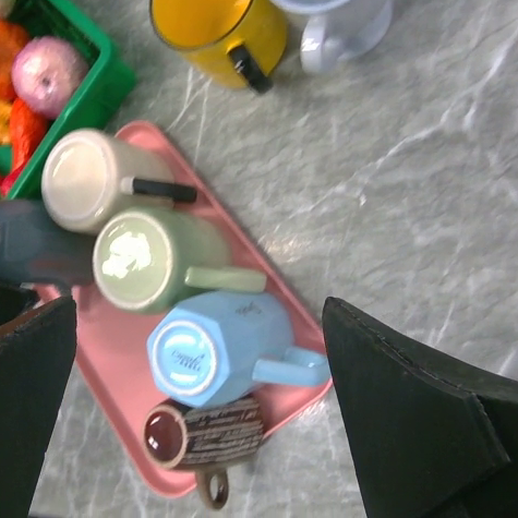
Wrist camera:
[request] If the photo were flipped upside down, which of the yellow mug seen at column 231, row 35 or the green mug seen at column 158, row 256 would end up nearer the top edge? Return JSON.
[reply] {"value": "the green mug"}
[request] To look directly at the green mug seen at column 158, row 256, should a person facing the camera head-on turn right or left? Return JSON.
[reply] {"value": "right"}
